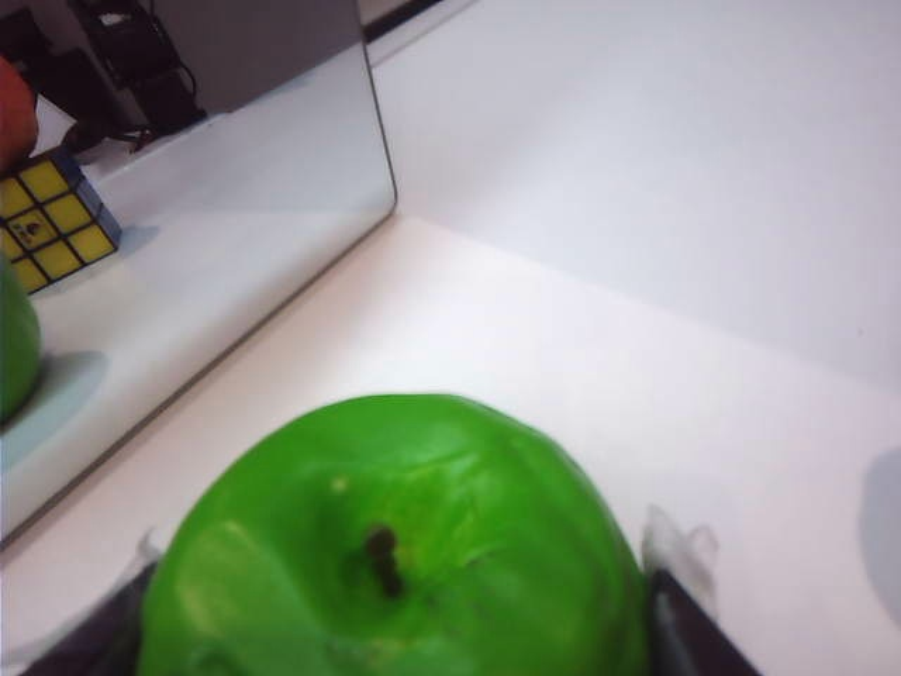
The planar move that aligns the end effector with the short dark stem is 0.2 centimetres to the left and 0.9 centimetres up.
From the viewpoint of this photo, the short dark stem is 9.2 centimetres away.
